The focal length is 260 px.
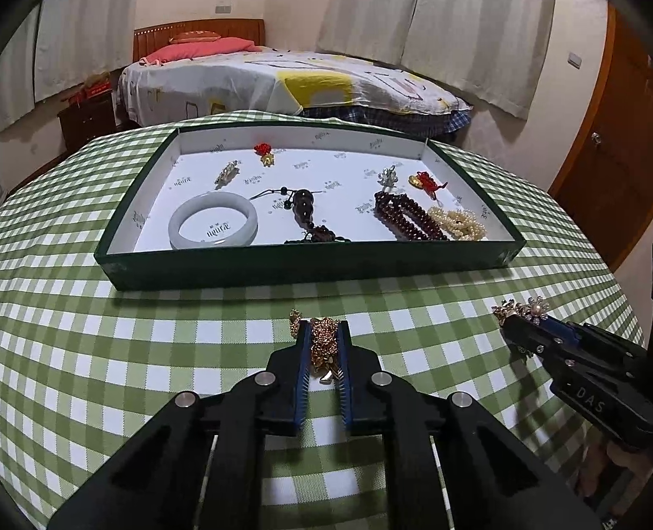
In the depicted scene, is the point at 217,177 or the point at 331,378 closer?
the point at 331,378

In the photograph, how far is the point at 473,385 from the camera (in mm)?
128

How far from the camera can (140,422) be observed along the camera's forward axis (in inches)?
3.37

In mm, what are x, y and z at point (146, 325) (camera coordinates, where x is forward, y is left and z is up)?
(122, 105, -35)

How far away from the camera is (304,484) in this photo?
8.5cm

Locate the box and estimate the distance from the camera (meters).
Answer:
(307, 271), 0.153 meters

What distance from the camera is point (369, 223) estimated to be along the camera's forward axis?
21.1 centimetres

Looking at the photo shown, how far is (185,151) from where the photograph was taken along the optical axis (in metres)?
0.256

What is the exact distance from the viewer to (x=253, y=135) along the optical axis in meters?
0.267

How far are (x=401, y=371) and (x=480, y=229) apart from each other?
0.154 metres

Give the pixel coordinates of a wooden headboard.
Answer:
[233, 29]

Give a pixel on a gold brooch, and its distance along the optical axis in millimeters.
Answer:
(324, 347), 124 millimeters

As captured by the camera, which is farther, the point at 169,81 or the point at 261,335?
the point at 169,81

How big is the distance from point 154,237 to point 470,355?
0.238m

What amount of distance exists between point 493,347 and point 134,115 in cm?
194.5

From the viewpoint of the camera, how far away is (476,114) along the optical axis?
123.2cm

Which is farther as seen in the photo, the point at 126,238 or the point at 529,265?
the point at 529,265

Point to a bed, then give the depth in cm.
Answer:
(291,79), 41.5 cm

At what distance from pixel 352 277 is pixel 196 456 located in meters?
0.137

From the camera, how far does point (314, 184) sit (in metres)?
0.239

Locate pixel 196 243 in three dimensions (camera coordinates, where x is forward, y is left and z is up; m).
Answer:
(0.161, 0.089, 0.015)

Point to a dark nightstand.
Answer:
(86, 116)
